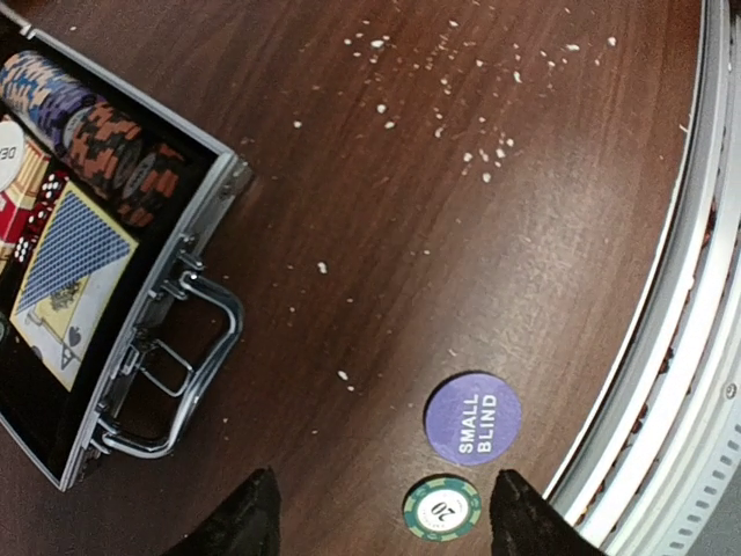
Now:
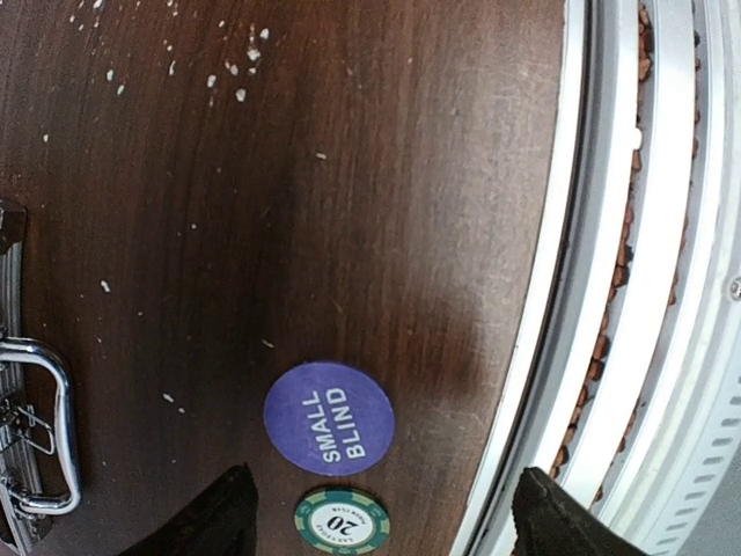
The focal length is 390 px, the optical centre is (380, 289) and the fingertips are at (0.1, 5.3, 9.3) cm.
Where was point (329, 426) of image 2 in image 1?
[475, 423]
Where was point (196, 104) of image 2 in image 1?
[453, 168]
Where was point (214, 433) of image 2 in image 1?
[373, 414]
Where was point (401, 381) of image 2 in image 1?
[530, 400]
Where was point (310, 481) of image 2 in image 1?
[437, 467]
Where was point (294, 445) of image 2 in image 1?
[442, 434]
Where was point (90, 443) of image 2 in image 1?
[221, 397]
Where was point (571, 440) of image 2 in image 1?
[609, 475]
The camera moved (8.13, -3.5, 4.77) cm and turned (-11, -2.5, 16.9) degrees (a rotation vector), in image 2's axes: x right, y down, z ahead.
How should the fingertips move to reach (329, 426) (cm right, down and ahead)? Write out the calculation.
Match in image 1: (475, 423)
Lens distortion: small
With the camera's turn undone = (475, 423) rotated by (11, 2.5, -16.9) degrees = (512, 311)
Parallax in x = 512 − 329 = 183 px
Pixels from centre = 512 − 380 = 132 px
Depth = (focal length × move right − pixels from centre × move ahead) / parallax = (390 × 8.13 − 132 × 4.77) / 183 = (3170.7 − 629.64) / 183 = 2541.06 / 183 = 13.9 cm
Right of the camera ≈ -1.9 cm
Down from the camera ≈ 5.1 cm
Offset = (right, down, depth) − fingertips = (-1.9, 5.1, 13.9) − (0.1, 5.3, 9.3) = (-2.0, -0.2, 4.6) cm
Between the fingers? no
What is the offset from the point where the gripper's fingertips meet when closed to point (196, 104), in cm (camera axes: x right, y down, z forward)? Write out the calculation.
Match in image 1: (453, 168)
Lens distortion: too large to triangulate
Depth by eye ≈ 11.3 cm
Right of the camera ≈ -6.3 cm
Down from the camera ≈ -6.3 cm
Offset = (right, down, depth) − fingertips = (-6.3, -6.3, 11.3) − (0.1, 5.3, 9.3) = (-6.4, -11.6, 2.0) cm
Between the fingers? no
